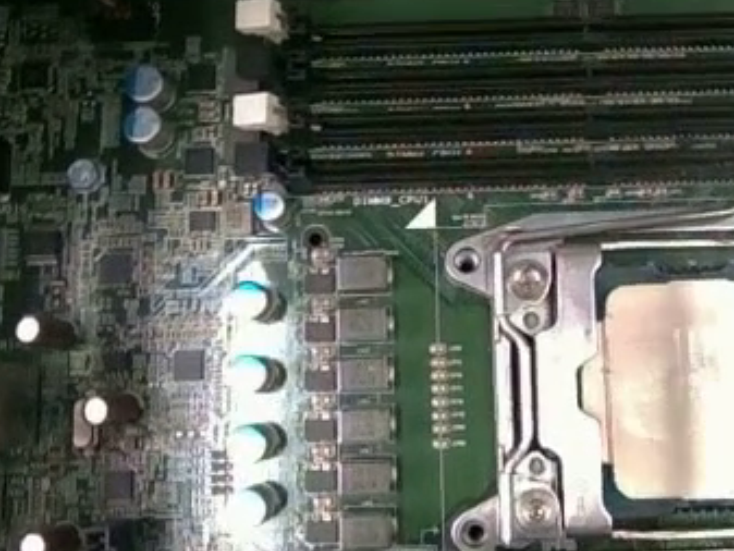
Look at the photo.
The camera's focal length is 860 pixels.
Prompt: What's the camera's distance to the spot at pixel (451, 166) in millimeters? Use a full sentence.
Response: From the viewpoint of this photo, the spot at pixel (451, 166) is 186 millimetres away.

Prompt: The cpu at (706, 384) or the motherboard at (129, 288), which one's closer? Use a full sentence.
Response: Of the motherboard at (129, 288) and the cpu at (706, 384), nearest the camera position is the cpu.

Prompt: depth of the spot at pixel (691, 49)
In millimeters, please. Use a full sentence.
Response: The camera sees the spot at pixel (691, 49) at a depth of 183 millimetres.

